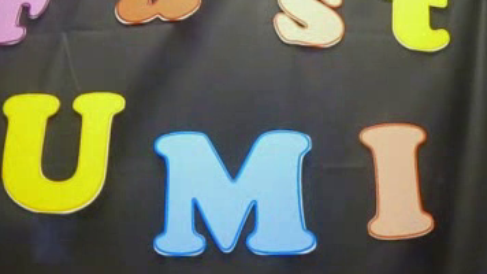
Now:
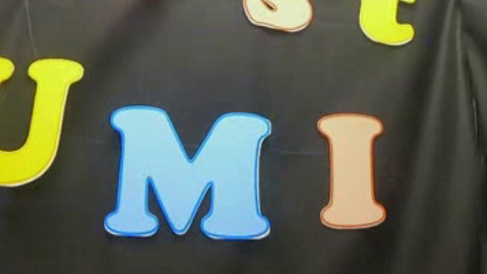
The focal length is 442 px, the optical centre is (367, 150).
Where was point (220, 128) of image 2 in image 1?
[261, 146]
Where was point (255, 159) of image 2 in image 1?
[297, 175]
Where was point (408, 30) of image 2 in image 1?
[443, 36]
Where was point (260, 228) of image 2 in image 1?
[307, 242]
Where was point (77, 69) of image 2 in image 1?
[119, 100]
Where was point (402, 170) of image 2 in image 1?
[448, 177]
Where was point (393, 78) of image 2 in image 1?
[432, 85]
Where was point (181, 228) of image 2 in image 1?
[228, 246]
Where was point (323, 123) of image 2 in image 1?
[365, 135]
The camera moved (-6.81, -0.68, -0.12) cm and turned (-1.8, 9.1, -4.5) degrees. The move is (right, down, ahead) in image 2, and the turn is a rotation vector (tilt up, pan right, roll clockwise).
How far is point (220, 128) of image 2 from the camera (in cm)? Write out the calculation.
In image 1: (261, 146)
Lens distortion: too large to triangulate
Depth by eye: about 97.7 cm
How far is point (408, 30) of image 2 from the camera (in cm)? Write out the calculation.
In image 1: (443, 36)
Lens distortion: too large to triangulate
Depth by eye: about 130.2 cm
